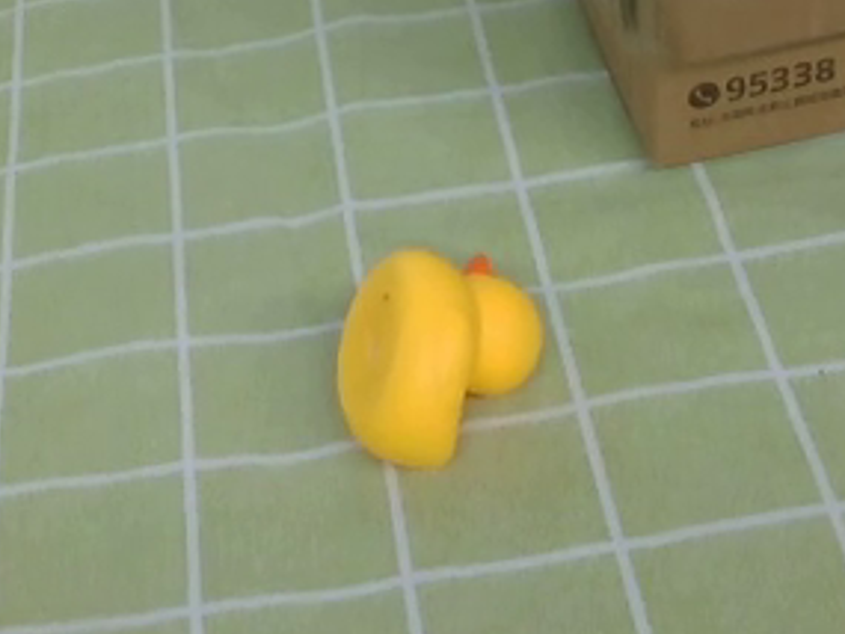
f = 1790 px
Does the yellow duck at (440, 333) surpass 7 centimetres in width? -> No.
